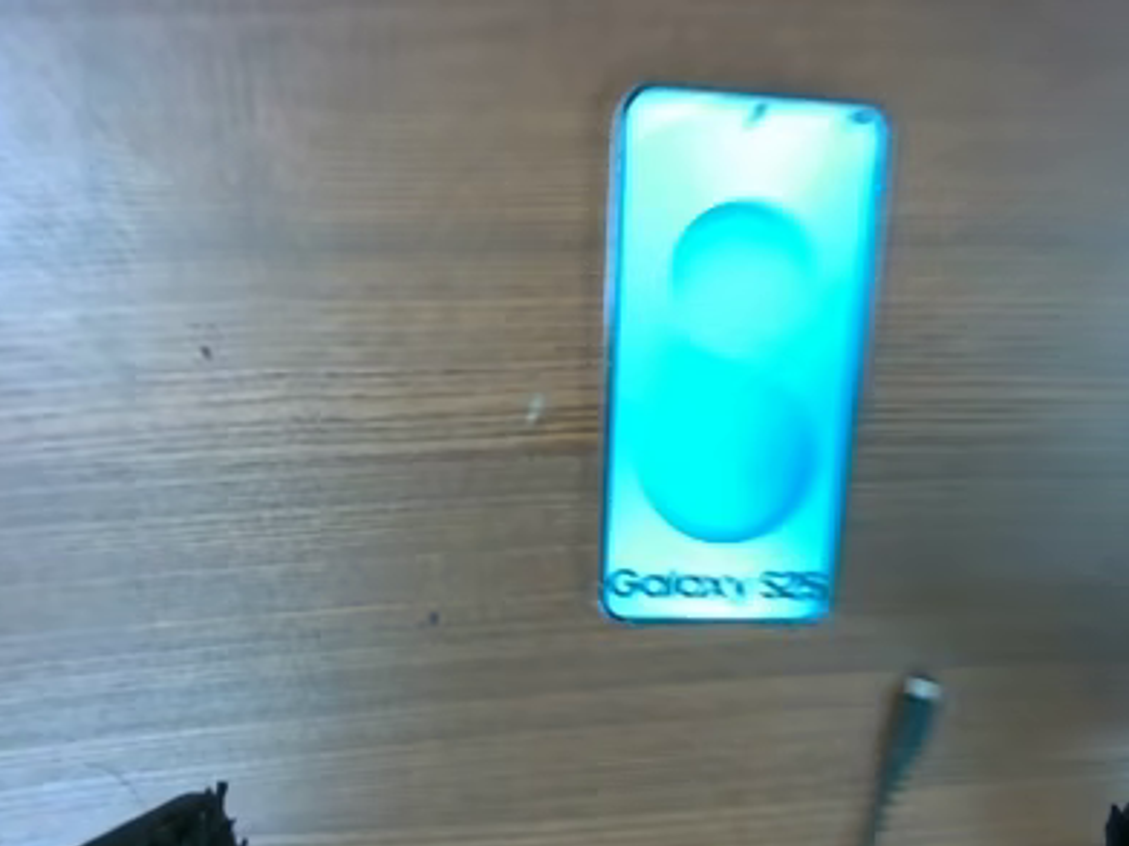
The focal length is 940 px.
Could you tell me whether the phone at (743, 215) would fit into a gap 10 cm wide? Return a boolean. True
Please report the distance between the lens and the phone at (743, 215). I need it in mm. Approximately 244 mm.
